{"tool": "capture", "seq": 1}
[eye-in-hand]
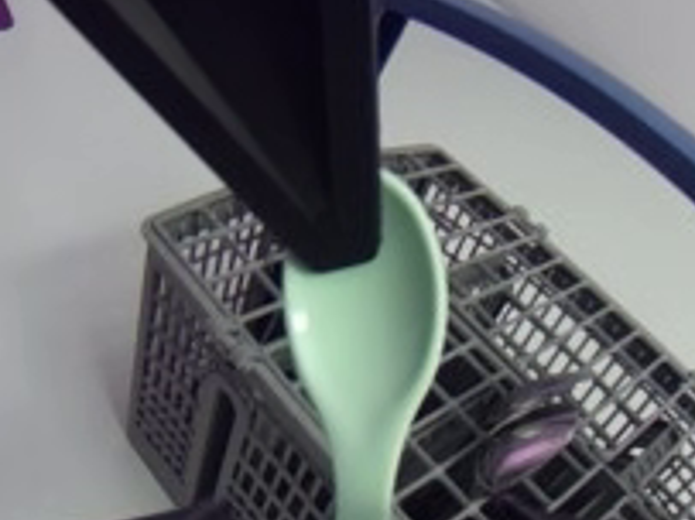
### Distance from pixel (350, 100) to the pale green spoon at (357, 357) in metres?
roughly 0.04 m

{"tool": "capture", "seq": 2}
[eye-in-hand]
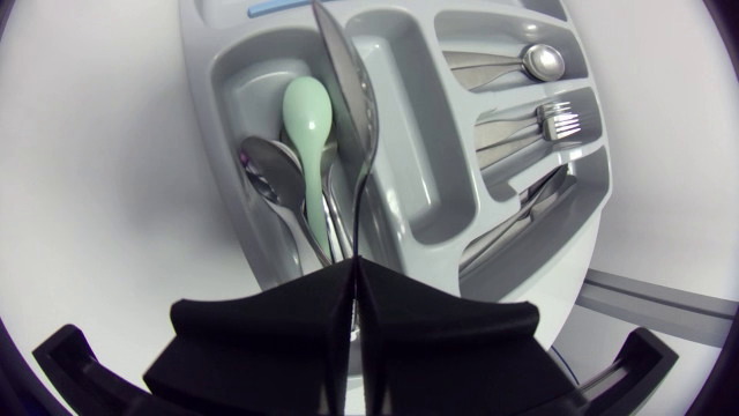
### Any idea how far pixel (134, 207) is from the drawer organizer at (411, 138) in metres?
roughly 0.17 m

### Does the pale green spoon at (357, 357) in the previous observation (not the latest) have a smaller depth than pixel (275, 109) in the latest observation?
yes

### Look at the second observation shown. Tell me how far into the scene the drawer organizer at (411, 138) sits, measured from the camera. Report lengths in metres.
roughly 0.15 m

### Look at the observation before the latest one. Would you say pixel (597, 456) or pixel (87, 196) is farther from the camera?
pixel (87, 196)

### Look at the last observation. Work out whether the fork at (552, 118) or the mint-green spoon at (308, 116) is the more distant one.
the fork

